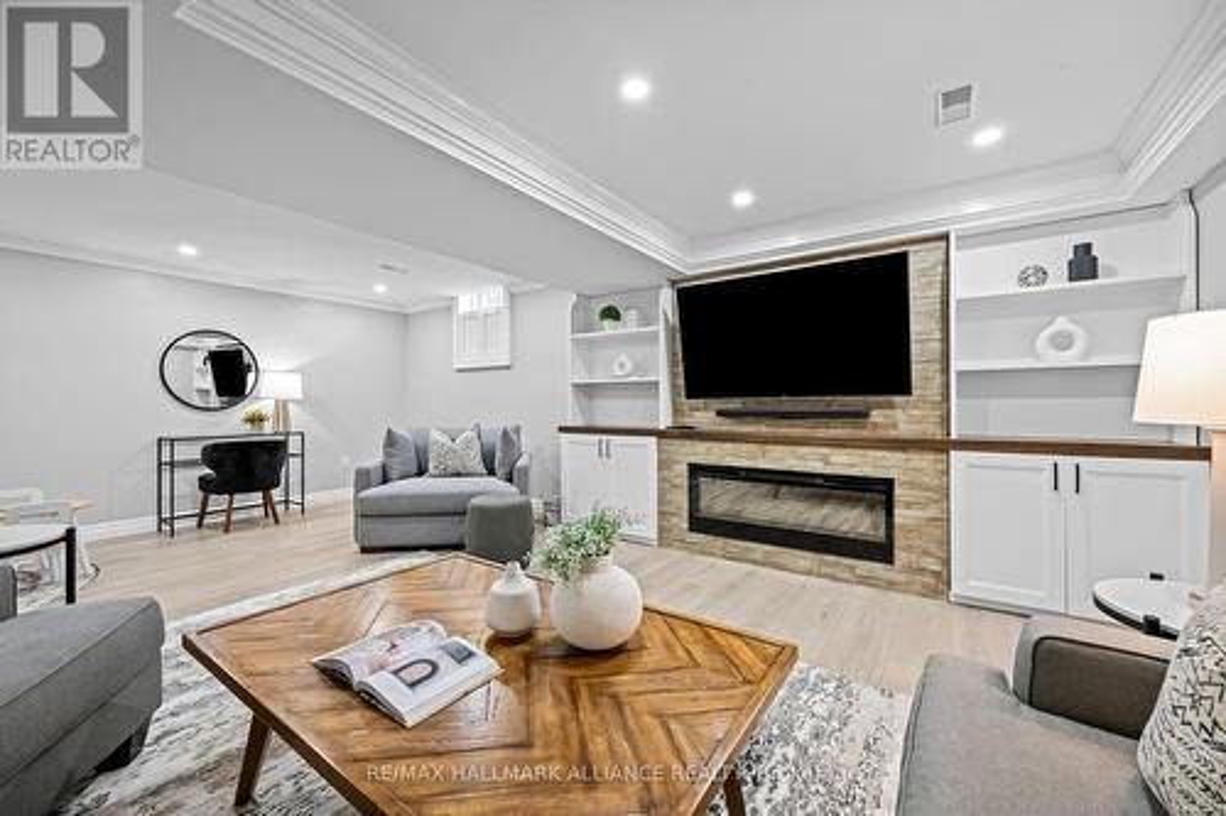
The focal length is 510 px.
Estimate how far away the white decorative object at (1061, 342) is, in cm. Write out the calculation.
Opposite edges: (1034, 340), (1088, 340)
Actual size ≈ 29.9 cm
Apparent size = 1088 − 1034 = 54 px
Distance from the camera = focal length × actual size / apparent size = 510 × 29.9 / 54 = 282.4 cm
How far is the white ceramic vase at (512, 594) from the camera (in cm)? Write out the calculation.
Opposite edges: (512, 561), (512, 637)
Actual size ≈ 21.6 cm
Apparent size = 637 − 561 = 76 px
Distance from the camera = focal length × actual size / apparent size = 510 × 21.6 / 76 = 144.9 cm
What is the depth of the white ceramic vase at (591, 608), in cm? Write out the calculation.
Opposite edges: (604, 556), (604, 651)
Actual size ≈ 24.8 cm
Apparent size = 651 − 556 = 95 px
Distance from the camera = focal length × actual size / apparent size = 510 × 24.8 / 95 = 133.1 cm
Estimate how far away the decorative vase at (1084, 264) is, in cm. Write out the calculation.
Opposite edges: (1083, 242), (1083, 282)
Actual size ≈ 21.3 cm
Apparent size = 282 − 242 = 40 px
Distance from the camera = focal length × actual size / apparent size = 510 × 21.3 / 40 = 271.6 cm
